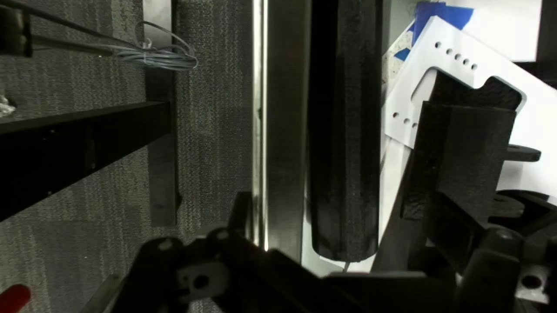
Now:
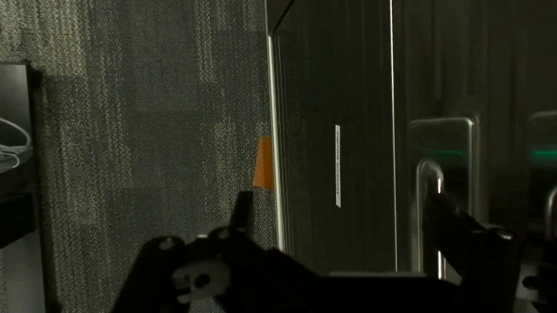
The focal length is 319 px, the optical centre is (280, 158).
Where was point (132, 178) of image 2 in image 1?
[242, 99]
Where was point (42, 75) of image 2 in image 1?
[177, 1]
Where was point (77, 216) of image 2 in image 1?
[197, 126]
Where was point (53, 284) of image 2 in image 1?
[176, 178]
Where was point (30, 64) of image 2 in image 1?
out of view
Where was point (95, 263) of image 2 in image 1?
[208, 167]
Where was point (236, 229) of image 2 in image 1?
on the gripper
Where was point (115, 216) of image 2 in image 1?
[226, 130]
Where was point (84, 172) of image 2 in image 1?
[204, 89]
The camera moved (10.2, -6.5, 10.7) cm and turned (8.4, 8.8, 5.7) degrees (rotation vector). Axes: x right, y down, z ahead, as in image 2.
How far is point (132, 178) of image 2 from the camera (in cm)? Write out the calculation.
Match in image 1: (242, 99)
Lens distortion: small
Without the rotation = (242, 99) rotated by (-8.4, -8.8, -5.7) degrees = (188, 152)
Parallax in x = 188 - 132 = 56 px
Pixels from centre = 188 - 280 = -92 px
Depth = (focal length * move right - pixels from centre * move ahead) / parallax = (319 * 10.2 - (-92) * 10.7) / 56 = (3253.8 - (-984.4)) / 56 = 4238.2 / 56 = 75.7 cm
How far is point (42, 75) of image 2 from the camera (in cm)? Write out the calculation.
Match in image 1: (177, 1)
Lens distortion: small
Without the rotation = (177, 1) rotated by (-8.4, -8.8, -5.7) degrees = (114, 61)
Parallax in x = 114 - 42 = 72 px
Pixels from centre = 114 - 280 = -166 px
Depth = (focal length * move right - pixels from centre * move ahead) / parallax = (319 * 10.2 - (-166) * 10.7) / 72 = (3253.8 - (-1776.2)) / 72 = 5030 / 72 = 69.9 cm
